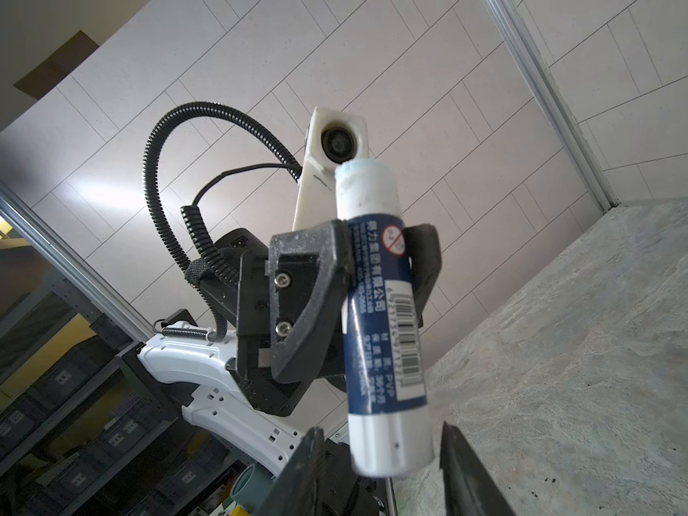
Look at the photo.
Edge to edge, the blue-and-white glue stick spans 1 in.
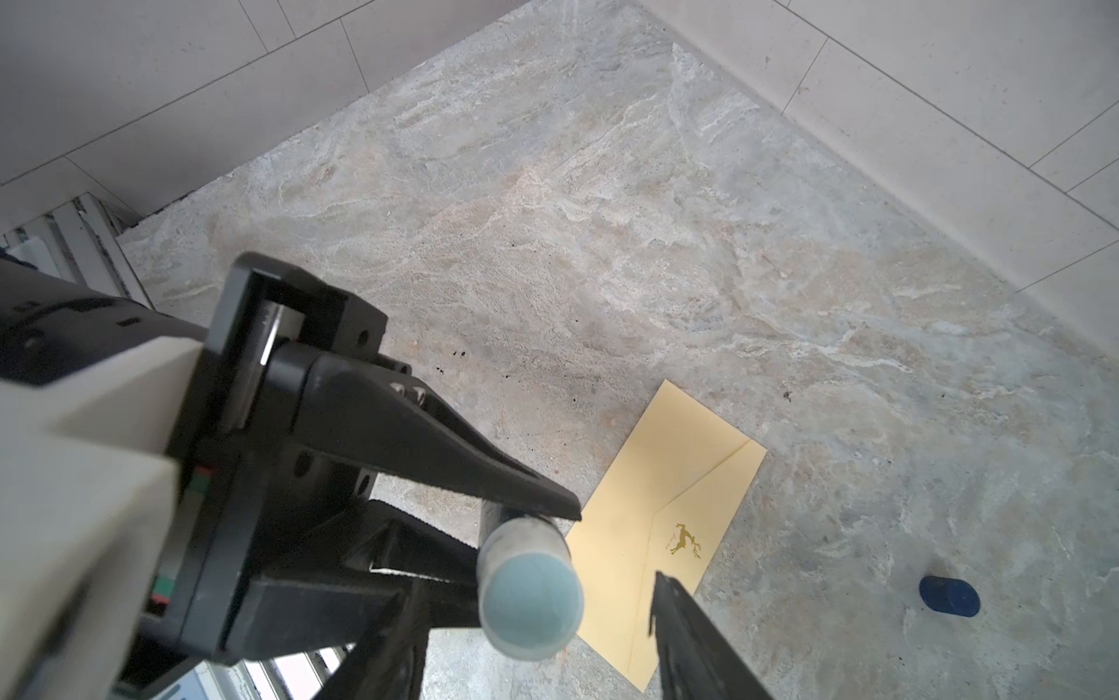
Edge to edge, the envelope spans 4 in.
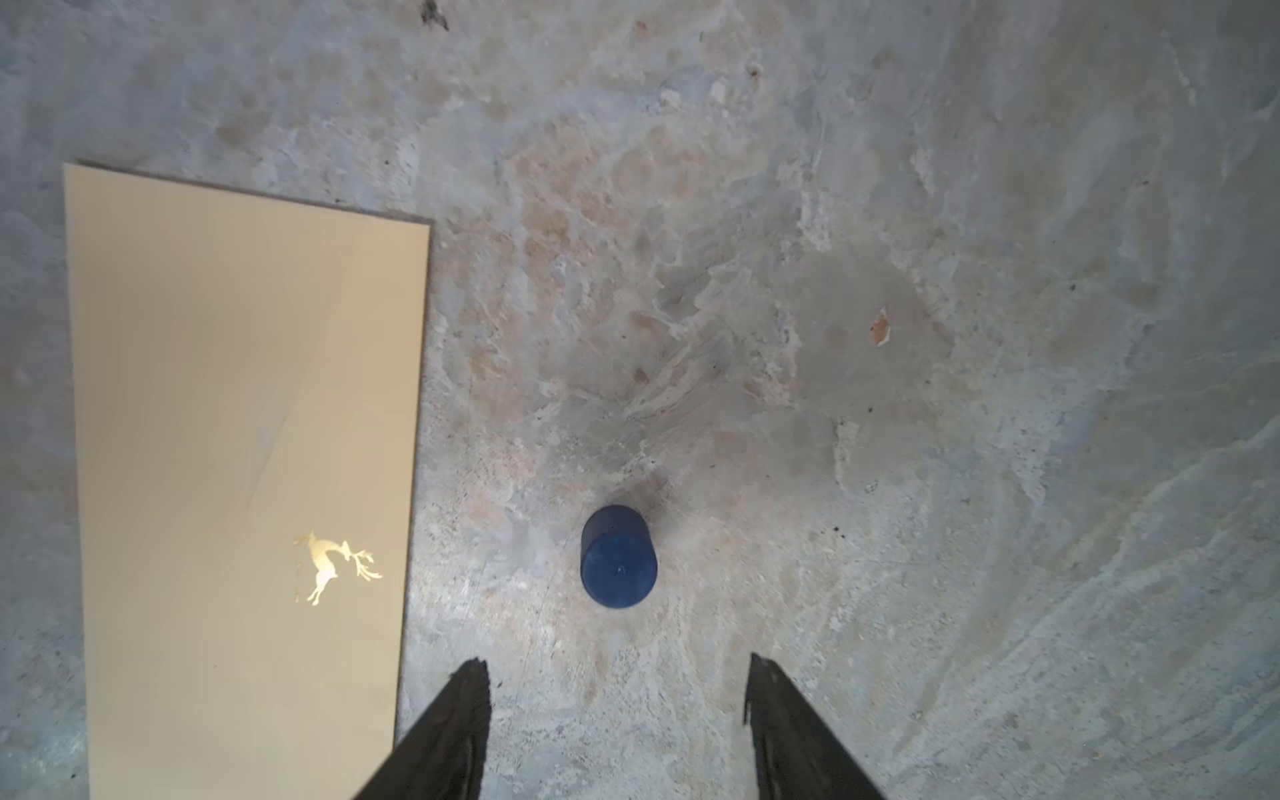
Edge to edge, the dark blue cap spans 1 in.
